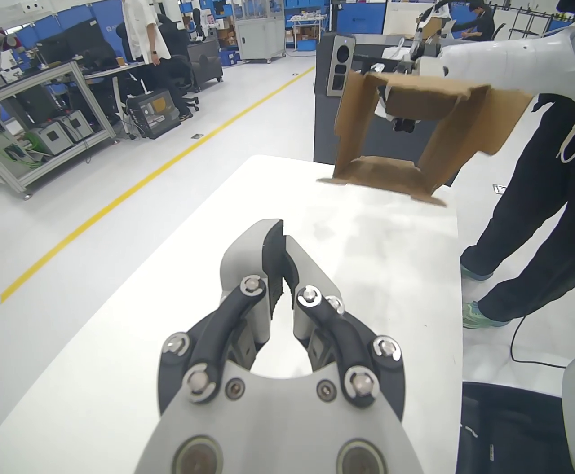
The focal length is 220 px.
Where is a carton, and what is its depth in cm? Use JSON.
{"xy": [454, 131], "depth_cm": 15.9}
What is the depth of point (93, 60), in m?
2.069
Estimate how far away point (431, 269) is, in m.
0.388
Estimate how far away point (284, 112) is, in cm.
270.5
